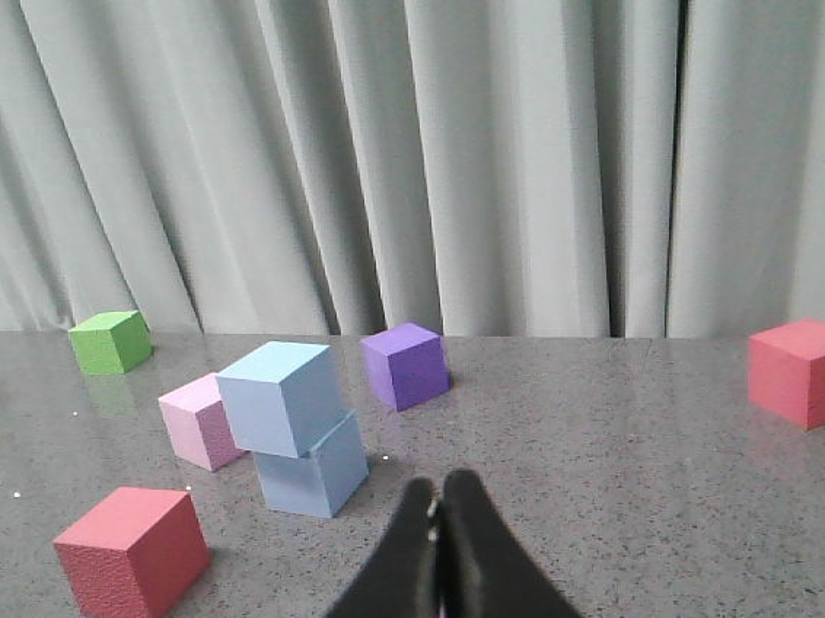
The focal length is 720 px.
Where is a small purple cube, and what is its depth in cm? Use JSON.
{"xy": [405, 363], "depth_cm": 67.7}
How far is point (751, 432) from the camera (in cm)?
56.5
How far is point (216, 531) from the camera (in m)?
0.547
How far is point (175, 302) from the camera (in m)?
0.984
